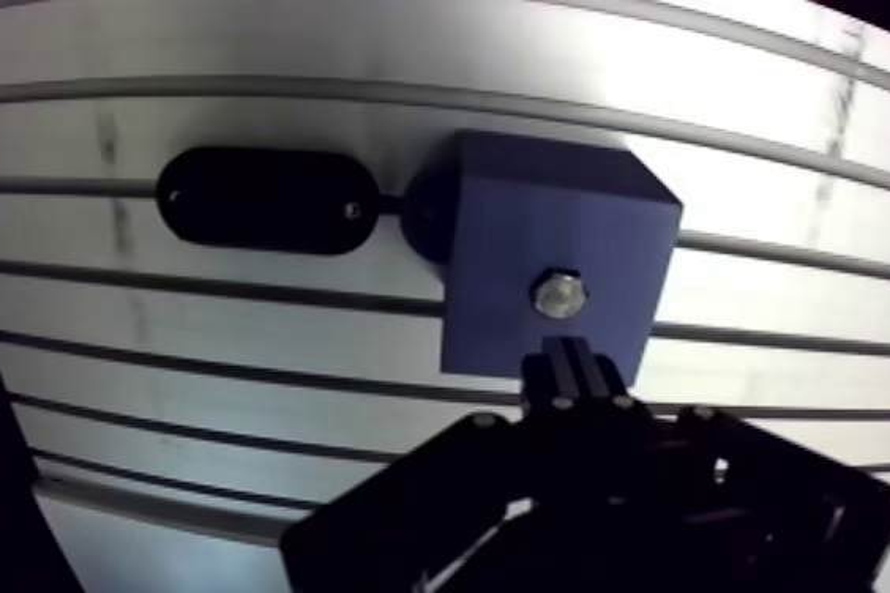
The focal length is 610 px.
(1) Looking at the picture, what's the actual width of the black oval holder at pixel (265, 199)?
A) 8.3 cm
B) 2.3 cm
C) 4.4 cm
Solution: C
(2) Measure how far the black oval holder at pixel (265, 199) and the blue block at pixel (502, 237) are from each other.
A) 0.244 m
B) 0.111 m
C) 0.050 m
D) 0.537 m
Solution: B
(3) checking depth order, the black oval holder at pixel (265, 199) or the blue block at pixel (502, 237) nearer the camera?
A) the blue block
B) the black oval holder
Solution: A
